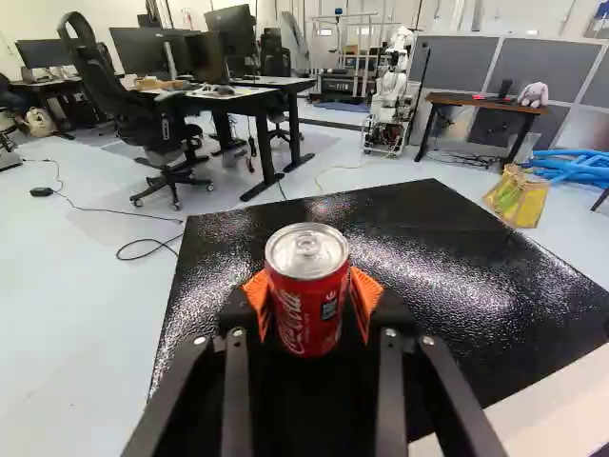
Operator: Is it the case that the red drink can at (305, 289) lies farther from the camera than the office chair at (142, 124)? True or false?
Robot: False.
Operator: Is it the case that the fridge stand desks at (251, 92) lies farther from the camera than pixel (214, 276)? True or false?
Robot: True.
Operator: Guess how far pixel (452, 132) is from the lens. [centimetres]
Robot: 283.2 centimetres.
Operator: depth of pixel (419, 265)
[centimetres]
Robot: 28.3 centimetres.
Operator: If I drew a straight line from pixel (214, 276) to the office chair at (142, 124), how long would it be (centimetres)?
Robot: 181.0 centimetres.
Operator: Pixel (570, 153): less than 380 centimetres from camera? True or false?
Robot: True.
